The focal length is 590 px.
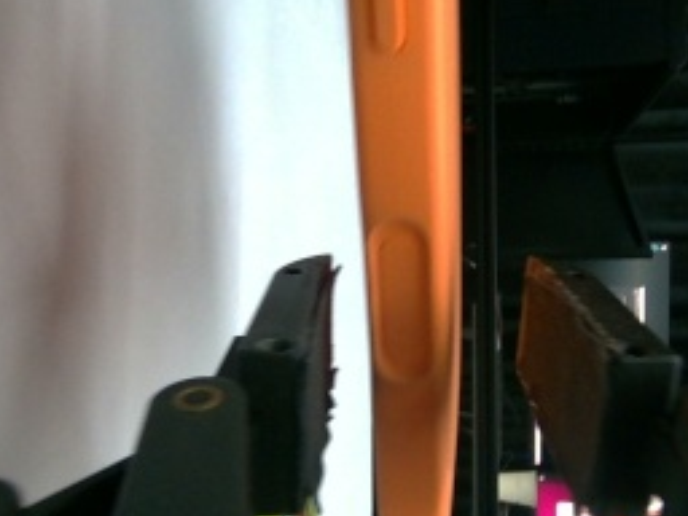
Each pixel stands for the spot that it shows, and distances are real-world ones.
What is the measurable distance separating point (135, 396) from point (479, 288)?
947 mm

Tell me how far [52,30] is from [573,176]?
1.528 m

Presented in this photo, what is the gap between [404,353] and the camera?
86 millimetres

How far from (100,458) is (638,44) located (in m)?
1.313

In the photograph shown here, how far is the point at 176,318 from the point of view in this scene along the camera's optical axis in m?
0.179

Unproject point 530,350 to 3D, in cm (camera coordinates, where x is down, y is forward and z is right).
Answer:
(1.5, 9.5, 3.1)

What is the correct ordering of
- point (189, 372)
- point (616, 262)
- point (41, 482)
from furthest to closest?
point (616, 262)
point (189, 372)
point (41, 482)

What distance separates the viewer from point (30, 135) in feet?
0.410

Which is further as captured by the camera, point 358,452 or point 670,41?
point 670,41

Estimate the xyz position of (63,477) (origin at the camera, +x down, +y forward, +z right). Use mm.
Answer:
(49, 132, -62)

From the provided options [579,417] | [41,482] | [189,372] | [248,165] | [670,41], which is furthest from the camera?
[670,41]

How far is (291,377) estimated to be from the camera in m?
0.069

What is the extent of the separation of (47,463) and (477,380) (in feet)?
3.196

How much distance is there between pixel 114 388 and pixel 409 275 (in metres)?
0.100

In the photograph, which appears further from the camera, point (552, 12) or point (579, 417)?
point (552, 12)

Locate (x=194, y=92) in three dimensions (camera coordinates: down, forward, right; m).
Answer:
(-0.054, 0.194, -0.049)

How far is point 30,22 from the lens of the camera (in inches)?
4.94

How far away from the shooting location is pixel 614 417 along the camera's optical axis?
0.233 feet

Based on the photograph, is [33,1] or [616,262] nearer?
[33,1]

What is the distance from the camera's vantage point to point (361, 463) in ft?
1.362

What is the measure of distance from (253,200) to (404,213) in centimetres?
16.7

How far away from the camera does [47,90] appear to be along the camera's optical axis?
13.0cm

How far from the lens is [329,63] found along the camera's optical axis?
0.348m
